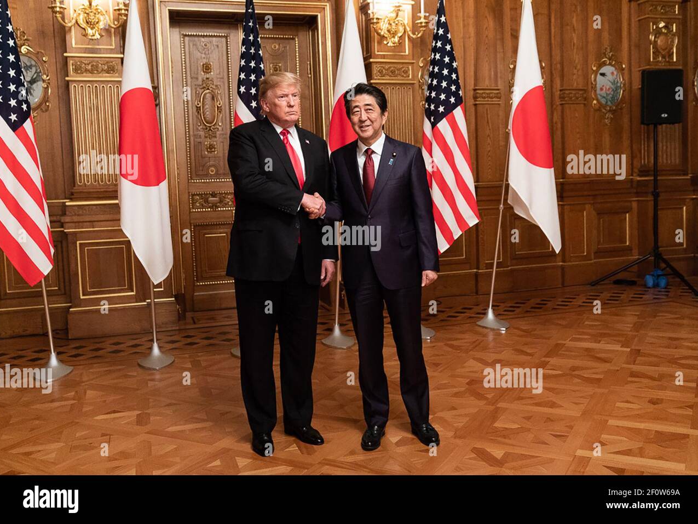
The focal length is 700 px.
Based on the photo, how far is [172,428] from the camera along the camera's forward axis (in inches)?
145

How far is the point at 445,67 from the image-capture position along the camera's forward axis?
18.6 feet

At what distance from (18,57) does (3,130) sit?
1.71 feet

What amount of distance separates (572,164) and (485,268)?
5.15 ft

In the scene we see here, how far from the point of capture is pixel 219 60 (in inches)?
268

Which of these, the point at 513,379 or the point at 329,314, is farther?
the point at 329,314

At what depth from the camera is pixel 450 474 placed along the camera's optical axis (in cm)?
300

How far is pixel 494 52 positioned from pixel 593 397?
4.44 metres

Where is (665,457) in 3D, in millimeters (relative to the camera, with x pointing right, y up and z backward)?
(1408, -869, -3091)

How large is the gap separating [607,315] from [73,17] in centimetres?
522

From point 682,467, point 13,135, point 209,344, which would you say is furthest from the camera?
point 209,344

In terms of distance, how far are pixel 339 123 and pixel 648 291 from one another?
3878 millimetres

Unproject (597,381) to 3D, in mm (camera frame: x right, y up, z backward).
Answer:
(1533, -738, -4291)

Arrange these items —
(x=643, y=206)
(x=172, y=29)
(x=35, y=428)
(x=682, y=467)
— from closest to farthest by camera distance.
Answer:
(x=682, y=467), (x=35, y=428), (x=172, y=29), (x=643, y=206)

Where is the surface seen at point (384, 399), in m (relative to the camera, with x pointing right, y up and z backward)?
(0.17, -0.68, -3.43)

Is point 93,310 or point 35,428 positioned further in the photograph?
point 93,310

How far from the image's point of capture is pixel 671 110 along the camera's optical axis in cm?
738

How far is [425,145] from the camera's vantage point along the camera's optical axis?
18.8 feet

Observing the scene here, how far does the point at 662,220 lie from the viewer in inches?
320

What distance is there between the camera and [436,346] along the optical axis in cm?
536

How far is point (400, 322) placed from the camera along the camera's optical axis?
3360 millimetres

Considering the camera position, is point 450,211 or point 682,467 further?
point 450,211

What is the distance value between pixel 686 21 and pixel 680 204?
210cm
